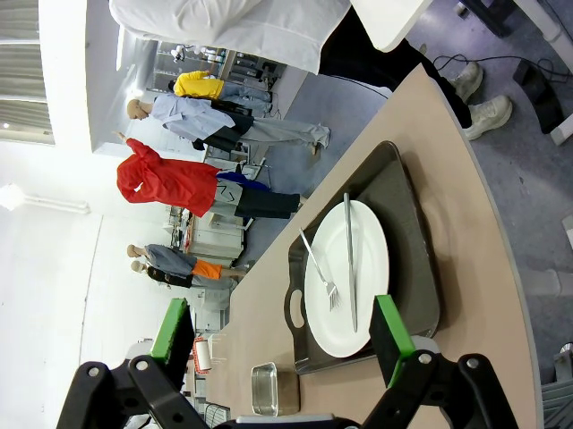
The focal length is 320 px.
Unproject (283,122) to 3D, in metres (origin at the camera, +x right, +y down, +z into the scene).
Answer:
(-0.030, -0.737, 2.349)

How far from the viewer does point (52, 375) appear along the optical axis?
3.826 meters

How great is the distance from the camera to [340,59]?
90.4 centimetres

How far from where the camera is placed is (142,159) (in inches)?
96.47

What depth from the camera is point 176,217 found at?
4.231m

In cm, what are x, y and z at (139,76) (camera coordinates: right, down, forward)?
(-275.6, -270.6, 519.8)

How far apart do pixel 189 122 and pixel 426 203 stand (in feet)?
7.522

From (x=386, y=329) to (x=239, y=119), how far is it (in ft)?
7.494

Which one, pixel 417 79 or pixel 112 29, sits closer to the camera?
pixel 417 79

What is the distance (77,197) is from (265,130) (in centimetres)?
437.7

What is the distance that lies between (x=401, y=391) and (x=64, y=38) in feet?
12.965

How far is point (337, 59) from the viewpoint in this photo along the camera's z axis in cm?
90.3

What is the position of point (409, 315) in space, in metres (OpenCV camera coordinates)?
(0.159, 0.123, 0.391)

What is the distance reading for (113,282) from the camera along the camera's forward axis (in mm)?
4942

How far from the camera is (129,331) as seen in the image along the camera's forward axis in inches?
188.57

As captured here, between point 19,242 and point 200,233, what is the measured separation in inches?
142.55

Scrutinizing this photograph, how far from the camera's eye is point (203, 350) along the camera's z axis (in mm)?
1051

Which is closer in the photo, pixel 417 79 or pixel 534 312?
pixel 417 79

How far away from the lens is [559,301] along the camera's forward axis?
2.573 feet

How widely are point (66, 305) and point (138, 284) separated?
4.434 ft

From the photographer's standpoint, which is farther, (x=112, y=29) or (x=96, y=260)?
(x=96, y=260)

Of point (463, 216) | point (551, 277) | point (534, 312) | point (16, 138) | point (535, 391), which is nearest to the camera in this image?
point (535, 391)

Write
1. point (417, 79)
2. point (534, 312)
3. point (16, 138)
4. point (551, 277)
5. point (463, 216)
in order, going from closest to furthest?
1. point (463, 216)
2. point (417, 79)
3. point (551, 277)
4. point (534, 312)
5. point (16, 138)
